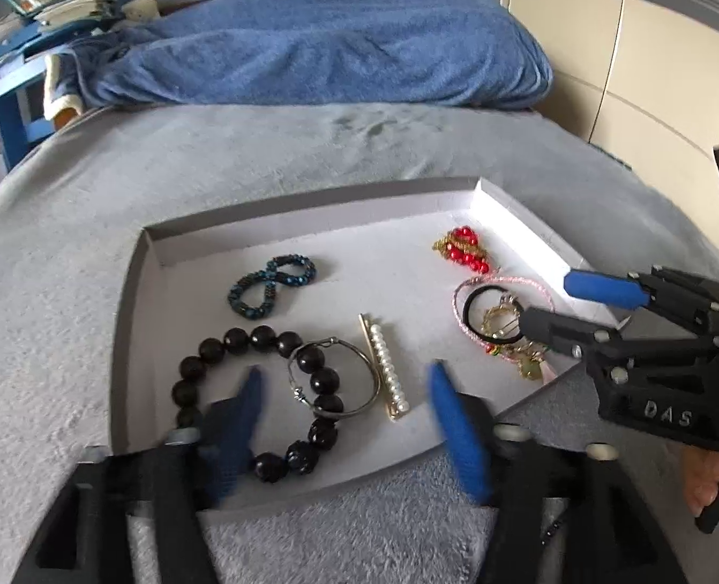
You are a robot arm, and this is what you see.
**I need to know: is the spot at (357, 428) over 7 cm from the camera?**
yes

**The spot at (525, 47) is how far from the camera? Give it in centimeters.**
65.6 cm

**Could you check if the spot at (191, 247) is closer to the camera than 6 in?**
no

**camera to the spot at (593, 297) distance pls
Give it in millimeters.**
166 mm

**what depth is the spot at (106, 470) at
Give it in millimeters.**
53 mm

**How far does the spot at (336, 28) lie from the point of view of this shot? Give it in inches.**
26.2 in

